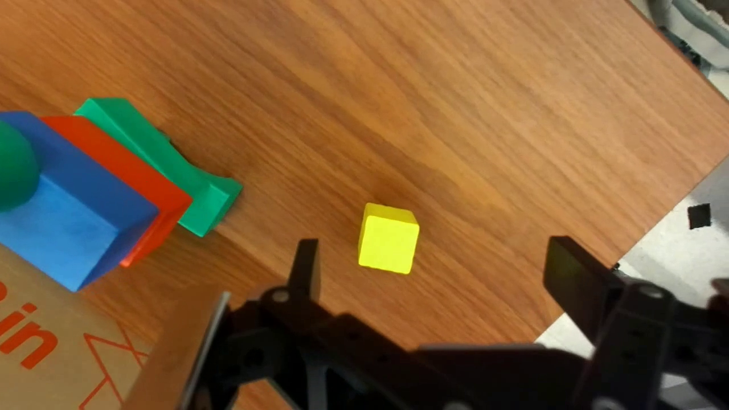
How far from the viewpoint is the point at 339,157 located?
9.76 inches

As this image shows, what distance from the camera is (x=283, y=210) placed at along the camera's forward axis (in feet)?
0.835

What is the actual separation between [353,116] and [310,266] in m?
0.130

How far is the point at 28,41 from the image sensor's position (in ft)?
0.760

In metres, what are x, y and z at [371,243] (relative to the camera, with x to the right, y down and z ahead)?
(0.004, 0.021, 0.230)

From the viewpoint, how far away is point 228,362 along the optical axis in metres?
0.103

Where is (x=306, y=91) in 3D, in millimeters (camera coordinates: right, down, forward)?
(-33, -65, 239)

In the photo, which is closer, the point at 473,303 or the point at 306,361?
the point at 306,361

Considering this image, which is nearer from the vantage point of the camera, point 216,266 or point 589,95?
point 589,95

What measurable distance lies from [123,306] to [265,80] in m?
0.173

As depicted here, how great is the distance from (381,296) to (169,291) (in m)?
0.136

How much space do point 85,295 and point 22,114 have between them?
16.4cm

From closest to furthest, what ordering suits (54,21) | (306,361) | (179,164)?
(306,361)
(179,164)
(54,21)

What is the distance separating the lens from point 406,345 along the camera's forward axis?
275 millimetres

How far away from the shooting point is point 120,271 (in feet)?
0.874

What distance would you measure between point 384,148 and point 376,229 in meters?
0.050

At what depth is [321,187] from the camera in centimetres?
25.2

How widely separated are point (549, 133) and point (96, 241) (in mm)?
229

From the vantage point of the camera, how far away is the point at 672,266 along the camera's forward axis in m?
1.006

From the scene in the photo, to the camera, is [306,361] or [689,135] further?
[689,135]

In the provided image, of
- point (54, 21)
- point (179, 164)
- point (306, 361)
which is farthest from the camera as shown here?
point (54, 21)

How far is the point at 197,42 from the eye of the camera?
0.232m

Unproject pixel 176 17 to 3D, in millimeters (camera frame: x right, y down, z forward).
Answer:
(-103, -103, 229)
